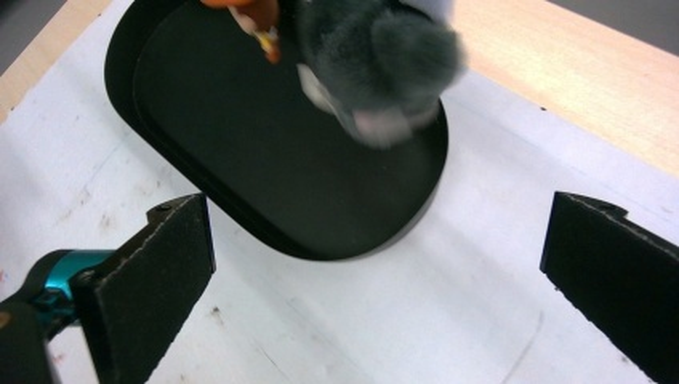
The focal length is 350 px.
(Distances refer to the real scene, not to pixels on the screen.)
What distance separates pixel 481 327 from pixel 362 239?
87 millimetres

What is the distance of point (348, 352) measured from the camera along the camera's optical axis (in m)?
0.218

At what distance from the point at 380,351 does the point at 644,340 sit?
16.5 cm

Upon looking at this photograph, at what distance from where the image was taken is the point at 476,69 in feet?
0.852

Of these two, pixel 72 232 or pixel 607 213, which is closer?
pixel 607 213

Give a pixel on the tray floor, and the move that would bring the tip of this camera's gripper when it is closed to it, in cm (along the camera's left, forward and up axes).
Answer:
(265, 168), offset (6.4, 14.7, 2.3)

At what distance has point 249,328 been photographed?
23.6 centimetres

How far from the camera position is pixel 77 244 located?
28.7 centimetres

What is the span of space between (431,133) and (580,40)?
0.441 ft

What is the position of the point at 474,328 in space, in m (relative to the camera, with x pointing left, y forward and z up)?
(-0.080, 0.204, -0.081)

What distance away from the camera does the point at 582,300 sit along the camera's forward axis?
8.2 centimetres

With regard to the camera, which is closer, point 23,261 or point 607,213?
point 607,213

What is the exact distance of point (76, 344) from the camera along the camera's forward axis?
265 mm

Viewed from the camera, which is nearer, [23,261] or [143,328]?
[143,328]

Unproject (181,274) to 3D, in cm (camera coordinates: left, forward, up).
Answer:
(3.5, 7.8, -1.9)

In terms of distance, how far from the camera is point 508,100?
0.233 m

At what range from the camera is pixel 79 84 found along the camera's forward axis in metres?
0.332

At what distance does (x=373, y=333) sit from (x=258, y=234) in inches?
3.95
